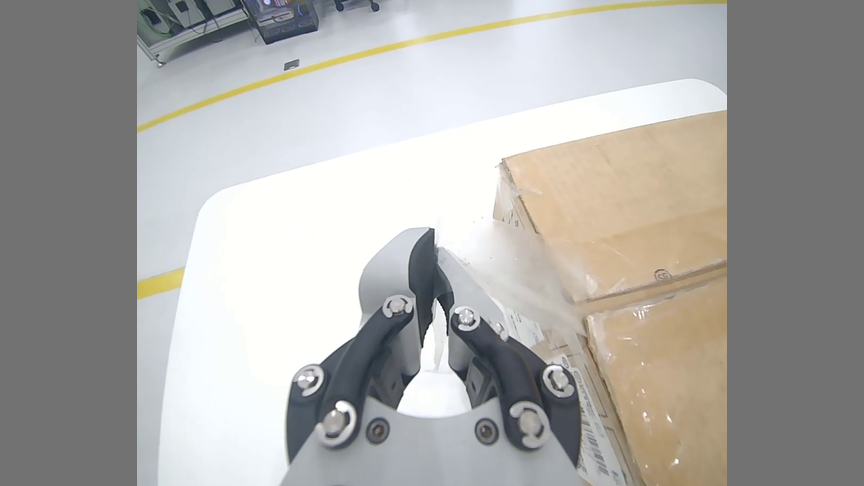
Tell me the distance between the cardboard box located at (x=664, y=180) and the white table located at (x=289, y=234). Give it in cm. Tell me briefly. Somewhere around 44 cm.
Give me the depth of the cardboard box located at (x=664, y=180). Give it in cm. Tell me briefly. About 17 cm from the camera.
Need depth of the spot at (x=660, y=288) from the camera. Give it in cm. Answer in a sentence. The spot at (x=660, y=288) sits about 13 cm away.
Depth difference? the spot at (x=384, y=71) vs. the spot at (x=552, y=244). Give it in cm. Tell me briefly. by 154 cm
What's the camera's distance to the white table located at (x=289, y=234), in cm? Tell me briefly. Close to 39 cm.
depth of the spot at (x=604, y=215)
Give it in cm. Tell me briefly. 16 cm from the camera.
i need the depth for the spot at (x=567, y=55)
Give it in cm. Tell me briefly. About 159 cm.
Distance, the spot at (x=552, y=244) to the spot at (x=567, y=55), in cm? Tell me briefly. Best guess: 203 cm.
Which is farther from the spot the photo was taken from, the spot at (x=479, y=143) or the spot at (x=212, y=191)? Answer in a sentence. The spot at (x=212, y=191) is deeper.
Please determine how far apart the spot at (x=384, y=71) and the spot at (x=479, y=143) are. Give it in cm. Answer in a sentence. I'd say 163 cm.
